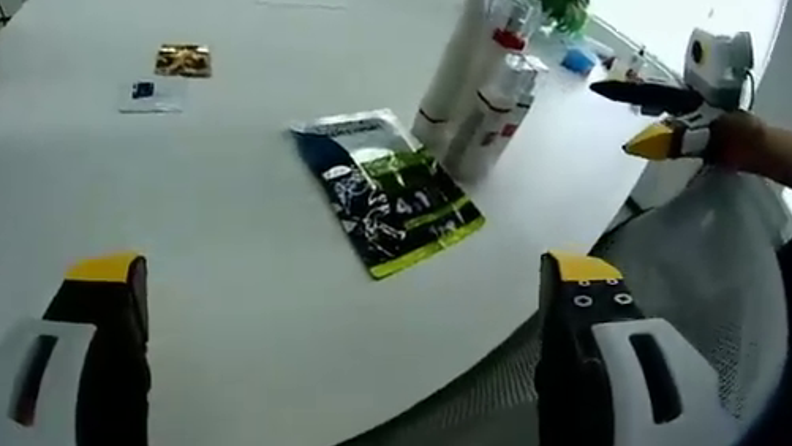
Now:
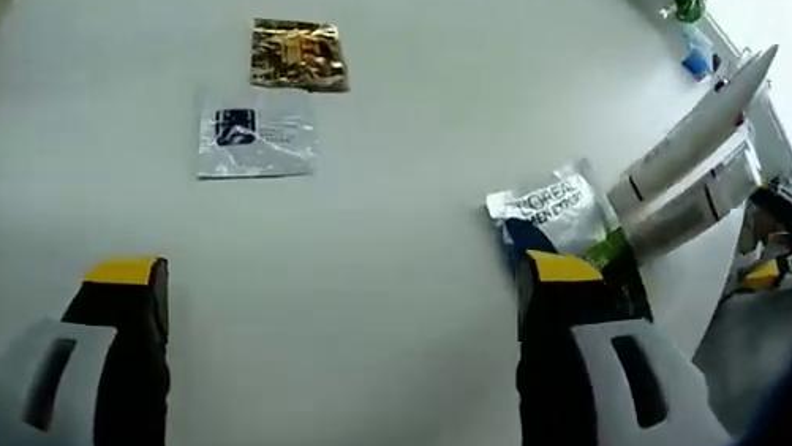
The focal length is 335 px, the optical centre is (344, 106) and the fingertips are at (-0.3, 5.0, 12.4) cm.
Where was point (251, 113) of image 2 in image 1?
[152, 84]
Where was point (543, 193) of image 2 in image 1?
[342, 124]
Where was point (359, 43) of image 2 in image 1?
[226, 58]
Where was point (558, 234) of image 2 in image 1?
[351, 143]
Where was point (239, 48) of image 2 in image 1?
[150, 58]
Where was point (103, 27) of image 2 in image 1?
[66, 48]
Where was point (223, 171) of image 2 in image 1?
[133, 109]
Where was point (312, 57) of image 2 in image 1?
[191, 61]
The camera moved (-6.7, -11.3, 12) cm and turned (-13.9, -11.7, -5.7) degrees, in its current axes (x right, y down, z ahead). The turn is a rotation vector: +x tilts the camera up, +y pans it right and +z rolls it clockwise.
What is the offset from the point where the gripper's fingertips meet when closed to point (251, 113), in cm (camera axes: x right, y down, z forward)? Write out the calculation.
In image 1: (152, 84)
Lens distortion: large, but it has little effect on this depth
Corrected for the turn = (152, 84) rotated by (13.9, 11.7, 5.7) degrees = (234, -10)
Disparity in y = -10 - 113 = -123 px
Pixels from centre = -10 - 106 = -116 px
Depth = (focal length * move down - pixels from centre * move ahead) / disparity = (335 * (-11.3) - (-116) * 12) / (-123) = (-3785.5 - (-1392)) / (-123) = -2393.5 / (-123) = 19.5 cm
Right of the camera ≈ -5.6 cm
Down from the camera ≈ 0.4 cm
Offset = (right, down, depth) - fingertips = (-5.6, 0.4, 19.5) - (-0.3, 5.0, 12.4) = (-5.3, -4.6, 7.1) cm
Between the fingers? no
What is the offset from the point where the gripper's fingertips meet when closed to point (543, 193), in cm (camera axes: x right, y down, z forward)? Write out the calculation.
In image 1: (342, 124)
Lens distortion: too large to triangulate
Estimated depth ≈ 18.8 cm
Right of the camera ≈ 13.1 cm
Down from the camera ≈ 5.8 cm
Offset = (right, down, depth) - fingertips = (13.1, 5.8, 18.8) - (-0.3, 5.0, 12.4) = (13.4, 0.8, 6.4) cm
Between the fingers? no
